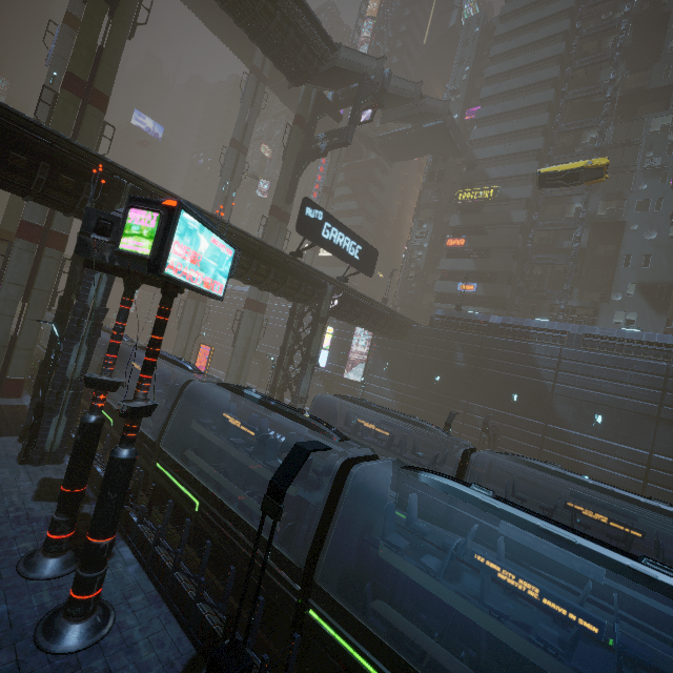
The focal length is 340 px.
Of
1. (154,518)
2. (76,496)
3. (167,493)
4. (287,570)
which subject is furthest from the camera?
(154,518)

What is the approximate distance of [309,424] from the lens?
1005 cm

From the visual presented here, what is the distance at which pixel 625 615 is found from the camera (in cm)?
920

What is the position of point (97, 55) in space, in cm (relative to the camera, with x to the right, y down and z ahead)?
(-1433, -1685, 2016)

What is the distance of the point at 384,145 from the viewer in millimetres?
49062

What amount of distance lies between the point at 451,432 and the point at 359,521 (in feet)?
77.7

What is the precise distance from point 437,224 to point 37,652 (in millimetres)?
51846

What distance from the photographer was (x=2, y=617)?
720 centimetres

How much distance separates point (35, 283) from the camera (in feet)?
64.7

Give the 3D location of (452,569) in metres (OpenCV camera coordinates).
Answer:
(2.61, 5.24, 7.57)

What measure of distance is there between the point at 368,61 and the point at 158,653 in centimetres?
3951

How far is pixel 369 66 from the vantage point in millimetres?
30266

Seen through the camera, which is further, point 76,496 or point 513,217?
point 513,217

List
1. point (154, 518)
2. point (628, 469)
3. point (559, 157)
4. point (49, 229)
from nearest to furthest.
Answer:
1. point (154, 518)
2. point (49, 229)
3. point (628, 469)
4. point (559, 157)

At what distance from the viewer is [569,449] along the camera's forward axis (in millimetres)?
24562

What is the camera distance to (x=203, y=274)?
7.89 meters

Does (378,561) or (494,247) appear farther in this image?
(494,247)

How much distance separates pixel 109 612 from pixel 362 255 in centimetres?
2007

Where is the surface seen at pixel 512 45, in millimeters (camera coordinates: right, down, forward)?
(22966, -37911, 43875)

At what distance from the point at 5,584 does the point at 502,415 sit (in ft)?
95.6

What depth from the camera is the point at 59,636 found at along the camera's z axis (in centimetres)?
696

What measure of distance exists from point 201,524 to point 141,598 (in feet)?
7.55

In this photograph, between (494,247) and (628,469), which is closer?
(628,469)
